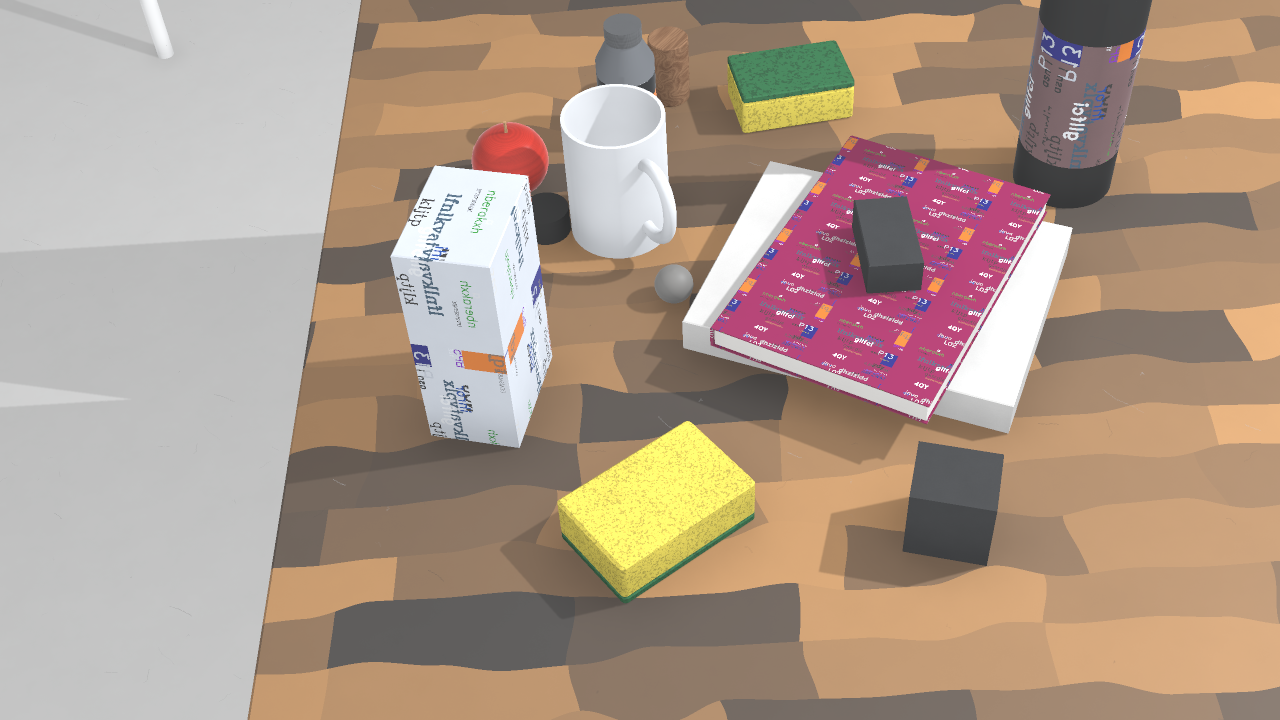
Input: In this picture, how far from the camera is the block at x=953, y=503?
Output: 926 millimeters.
Input: Depth reading at the box at x=474, y=304?
Output: 950 millimeters.
Input: Which of these two is further from the camera: the spot at x=925, y=531, the spot at x=990, y=98?
Output: The spot at x=990, y=98.
Input: From where this photo was taken, how far away is the book at x=884, y=333?
Output: 1041 millimeters.
Input: Could you estimate how far the spot at x=1015, y=219 is from the camera?
Output: 1113 millimeters.
Input: Quick one: depth of the spot at x=784, y=111?
Output: 1259 millimeters.
